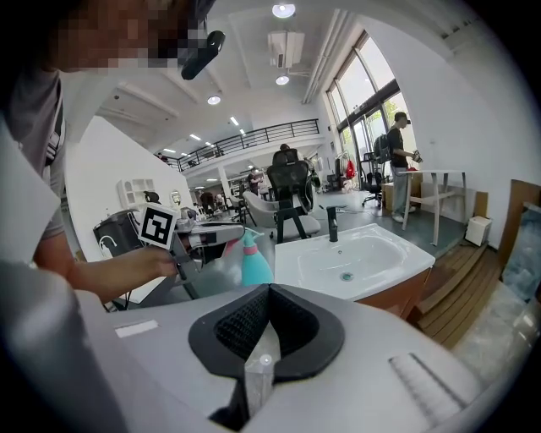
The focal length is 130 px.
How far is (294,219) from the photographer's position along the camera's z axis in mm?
822

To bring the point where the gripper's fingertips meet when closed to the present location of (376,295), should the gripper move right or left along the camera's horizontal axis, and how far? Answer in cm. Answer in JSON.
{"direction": "right", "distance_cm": 31.9}

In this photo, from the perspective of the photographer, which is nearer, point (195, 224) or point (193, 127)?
point (195, 224)

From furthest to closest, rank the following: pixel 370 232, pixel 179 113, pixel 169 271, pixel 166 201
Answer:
1. pixel 179 113
2. pixel 166 201
3. pixel 370 232
4. pixel 169 271

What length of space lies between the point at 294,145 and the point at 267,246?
17.513ft

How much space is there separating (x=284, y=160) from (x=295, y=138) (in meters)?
5.09

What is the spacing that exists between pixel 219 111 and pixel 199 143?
2.45 meters

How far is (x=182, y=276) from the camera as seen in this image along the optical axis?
203 millimetres

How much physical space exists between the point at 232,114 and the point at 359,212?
6.83m

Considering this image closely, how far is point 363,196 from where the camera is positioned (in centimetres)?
323.9

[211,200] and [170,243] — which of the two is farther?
[211,200]

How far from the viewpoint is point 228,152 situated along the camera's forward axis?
5.76 meters

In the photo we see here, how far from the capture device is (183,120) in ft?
15.57

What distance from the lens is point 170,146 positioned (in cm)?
577.8

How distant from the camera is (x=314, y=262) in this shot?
0.56 meters

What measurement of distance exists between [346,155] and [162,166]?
6.19 meters

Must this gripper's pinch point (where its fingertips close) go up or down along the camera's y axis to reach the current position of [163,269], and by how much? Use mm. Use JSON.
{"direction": "down", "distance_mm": 40}

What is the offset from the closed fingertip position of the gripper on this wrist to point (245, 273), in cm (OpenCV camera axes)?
(-4.9, 7.5, 17.3)

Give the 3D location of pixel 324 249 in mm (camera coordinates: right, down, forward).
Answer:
(269, 152, 597)

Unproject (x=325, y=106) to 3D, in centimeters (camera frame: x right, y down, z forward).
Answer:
(232.7, -464.6, 405.9)

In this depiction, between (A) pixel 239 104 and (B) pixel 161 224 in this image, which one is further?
(A) pixel 239 104

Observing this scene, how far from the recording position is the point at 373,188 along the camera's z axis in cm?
220.2

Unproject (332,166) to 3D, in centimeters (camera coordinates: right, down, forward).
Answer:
(284.4, -237.7, 522.1)

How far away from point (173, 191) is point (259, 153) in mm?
3879

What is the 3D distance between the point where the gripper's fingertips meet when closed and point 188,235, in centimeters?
16.7

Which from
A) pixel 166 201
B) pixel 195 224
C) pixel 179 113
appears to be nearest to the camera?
pixel 195 224

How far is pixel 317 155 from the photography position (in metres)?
6.37
